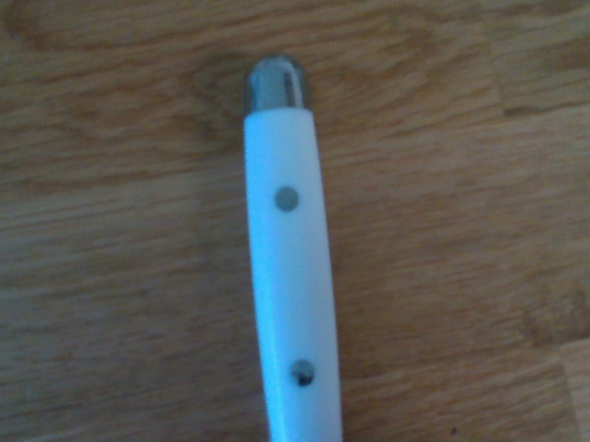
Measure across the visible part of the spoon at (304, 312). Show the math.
True size ≈ 1.5 cm
Edges: (255, 316), (334, 310)
Size in the image = √((334 − 255)² + (316 − 310)²) = 79 px
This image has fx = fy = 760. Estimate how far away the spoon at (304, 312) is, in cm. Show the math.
Distance from the camera = focal length × true size / size in the image = 760 × 1.5 / 79 = 14.4 cm
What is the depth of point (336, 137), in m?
0.163
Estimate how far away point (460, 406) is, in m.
0.154
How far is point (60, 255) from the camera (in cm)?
15.8
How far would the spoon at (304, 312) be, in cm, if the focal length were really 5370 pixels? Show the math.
Distance from the camera = focal length × true size / size in the image = 5370 × 1.5 / 79 = 102.0 cm
